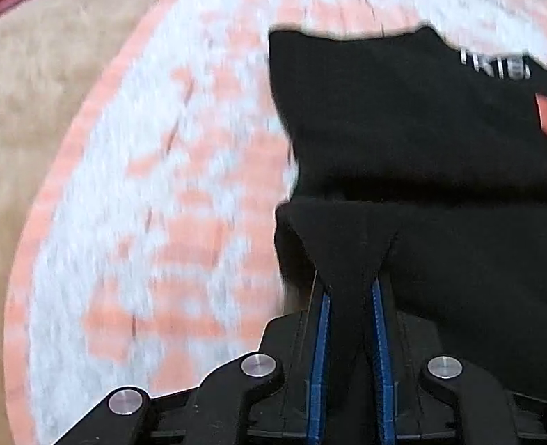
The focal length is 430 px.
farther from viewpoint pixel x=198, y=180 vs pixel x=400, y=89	Pixel x=400, y=89.
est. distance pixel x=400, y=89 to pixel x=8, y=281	0.288 metres.
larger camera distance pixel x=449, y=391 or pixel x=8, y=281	Pixel x=8, y=281.
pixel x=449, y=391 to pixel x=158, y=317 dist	0.155 metres.
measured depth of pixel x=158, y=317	0.196 metres.
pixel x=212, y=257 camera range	0.218 metres.
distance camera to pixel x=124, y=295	0.198 metres.
